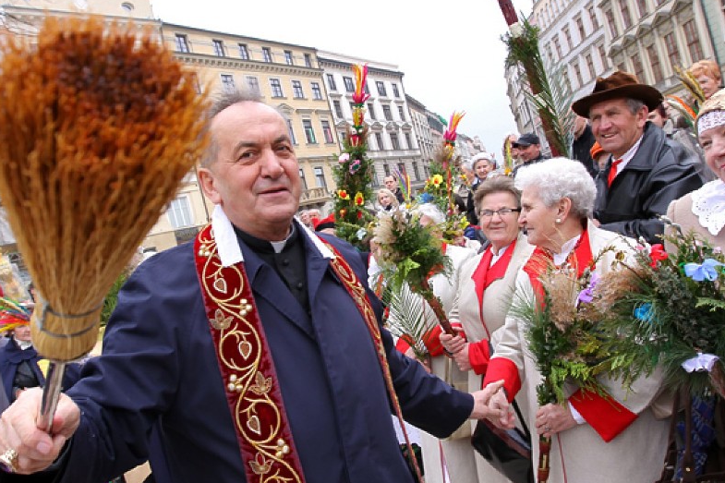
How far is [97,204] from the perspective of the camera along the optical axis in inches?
40.2

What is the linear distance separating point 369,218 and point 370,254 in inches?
51.5

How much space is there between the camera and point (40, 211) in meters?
1.00

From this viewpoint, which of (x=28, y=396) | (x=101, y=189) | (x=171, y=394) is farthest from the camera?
(x=171, y=394)

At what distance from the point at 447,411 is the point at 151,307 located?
4.55 ft

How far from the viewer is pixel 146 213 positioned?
1.09 metres

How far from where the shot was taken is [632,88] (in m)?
3.50

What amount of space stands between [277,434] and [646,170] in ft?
9.69

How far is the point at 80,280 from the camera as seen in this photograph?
1076 mm

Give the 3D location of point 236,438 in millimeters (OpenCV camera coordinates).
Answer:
(-409, 641, 1747)

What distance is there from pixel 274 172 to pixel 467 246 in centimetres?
391

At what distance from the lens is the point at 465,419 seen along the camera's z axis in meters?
2.48

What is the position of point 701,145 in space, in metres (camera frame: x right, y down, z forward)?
(1.58, -0.45, 2.49)

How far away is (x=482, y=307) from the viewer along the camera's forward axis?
3.69 metres

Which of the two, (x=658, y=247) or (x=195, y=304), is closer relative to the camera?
(x=195, y=304)

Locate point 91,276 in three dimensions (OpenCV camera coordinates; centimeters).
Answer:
(-55, 7, 109)

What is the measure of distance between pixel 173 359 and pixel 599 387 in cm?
190

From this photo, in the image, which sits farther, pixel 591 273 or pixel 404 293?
pixel 404 293

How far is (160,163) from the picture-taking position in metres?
1.02

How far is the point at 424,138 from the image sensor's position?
7358cm

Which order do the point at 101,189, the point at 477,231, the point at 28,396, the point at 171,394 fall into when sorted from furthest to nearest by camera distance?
the point at 477,231
the point at 171,394
the point at 28,396
the point at 101,189

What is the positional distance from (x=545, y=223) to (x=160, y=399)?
2.22m
